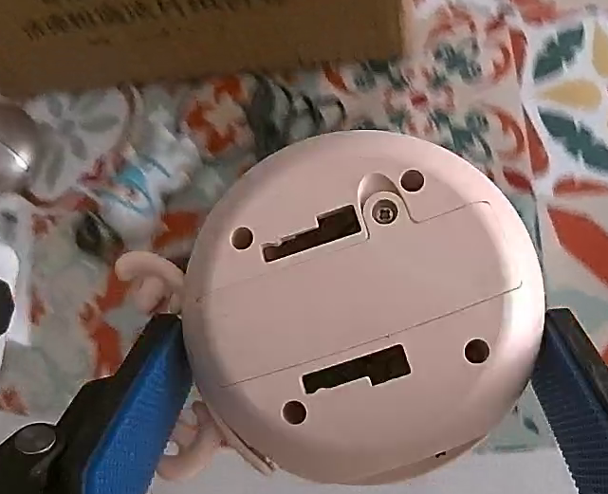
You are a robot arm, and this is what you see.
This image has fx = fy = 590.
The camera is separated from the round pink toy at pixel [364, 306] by 101 millimetres.
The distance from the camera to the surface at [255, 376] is 101 millimetres.
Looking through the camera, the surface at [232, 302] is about 105 millimetres away.
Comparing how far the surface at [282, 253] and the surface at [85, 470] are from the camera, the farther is the surface at [282, 253].
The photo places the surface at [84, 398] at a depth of 92 millimetres.
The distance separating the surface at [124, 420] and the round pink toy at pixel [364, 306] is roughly 45 millimetres.
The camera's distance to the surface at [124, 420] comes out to 88 millimetres.
